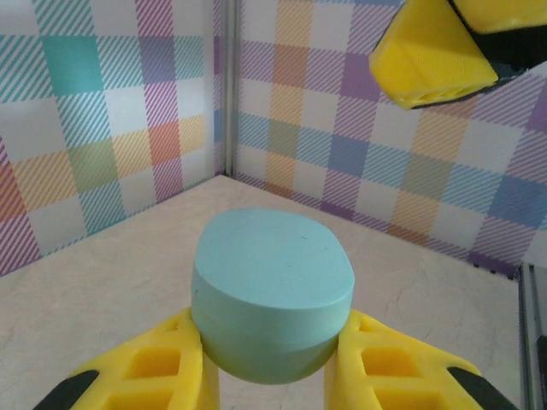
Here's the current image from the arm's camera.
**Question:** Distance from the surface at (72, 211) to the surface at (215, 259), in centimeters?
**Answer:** 64.3 cm

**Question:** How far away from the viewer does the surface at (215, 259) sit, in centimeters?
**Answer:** 7.5 cm

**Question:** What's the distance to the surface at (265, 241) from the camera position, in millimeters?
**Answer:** 84 mm

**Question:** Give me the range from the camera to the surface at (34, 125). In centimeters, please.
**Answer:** 52.0 cm

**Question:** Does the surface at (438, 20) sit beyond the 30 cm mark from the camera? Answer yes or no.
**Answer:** no

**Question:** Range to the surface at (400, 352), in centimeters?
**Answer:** 6.7 cm

